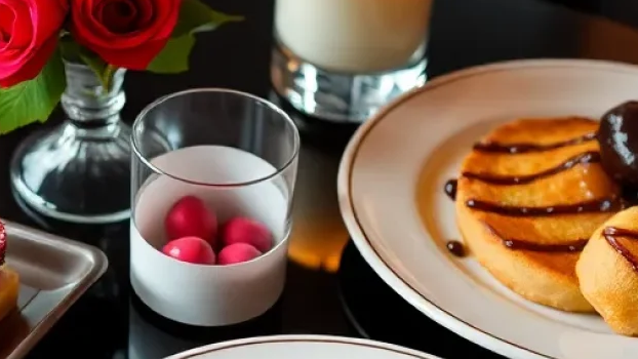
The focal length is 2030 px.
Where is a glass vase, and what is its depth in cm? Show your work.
Position in the image: (79, 156)
Endpoints: (62, 220), (119, 70)
Span in pixels = √((119 − 62)² + (220 − 70)²) = 160 px
True span ≈ 7.7 cm
Distance = focal length × true span / span in pixels = 2030 × 7.7 / 160 = 97.7 cm
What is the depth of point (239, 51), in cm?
109.3
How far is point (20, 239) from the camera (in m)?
0.932
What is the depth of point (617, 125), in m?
0.939
